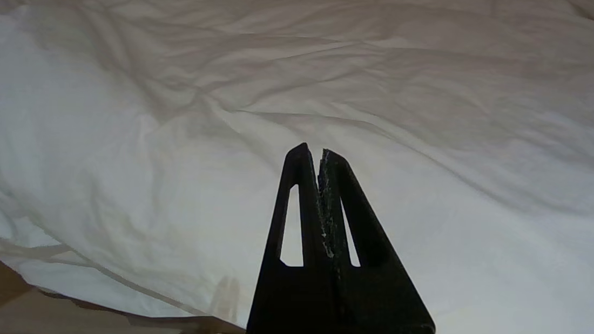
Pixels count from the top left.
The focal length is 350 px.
**Question:** Tell me the depth offset from point (129, 148) to point (337, 113).
**Answer:** 0.070 metres.

**Question:** Tell me the depth offset from point (392, 179) to the duvet at (378, 87).
**Answer:** 0.122 metres.

**Question:** Tell me the depth offset from point (19, 184) to point (191, 43).
**Answer:** 0.218 metres.

**Question:** How far from the camera would you say point (228, 190) is?
**Answer:** 0.403 metres.

**Question:** From the camera, how far is point (100, 110)?
**Answer:** 0.410 metres.

**Question:** Length of the straight line joining point (100, 110) and the duvet at (378, 87)?
**Answer:** 0.385 metres.

